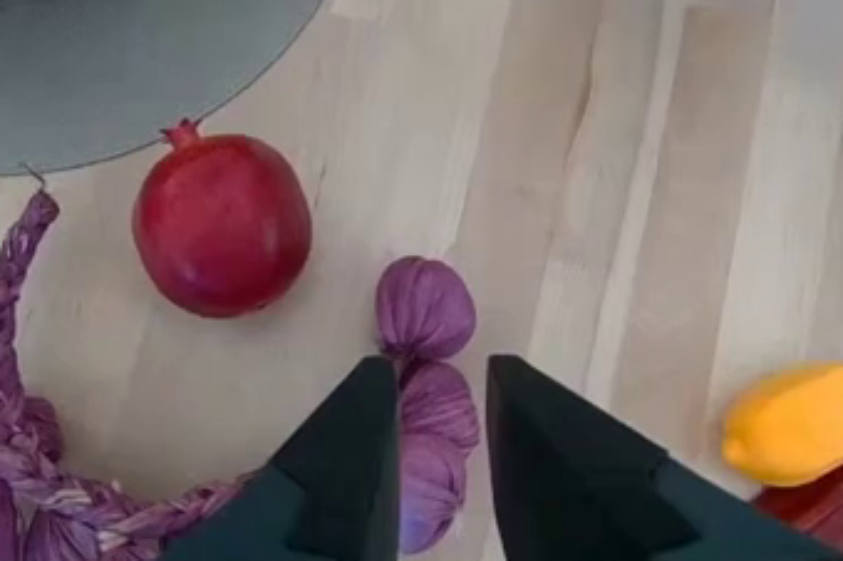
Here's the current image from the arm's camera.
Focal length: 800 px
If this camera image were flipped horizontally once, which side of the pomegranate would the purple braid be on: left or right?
right

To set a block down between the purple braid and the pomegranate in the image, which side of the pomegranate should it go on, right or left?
left

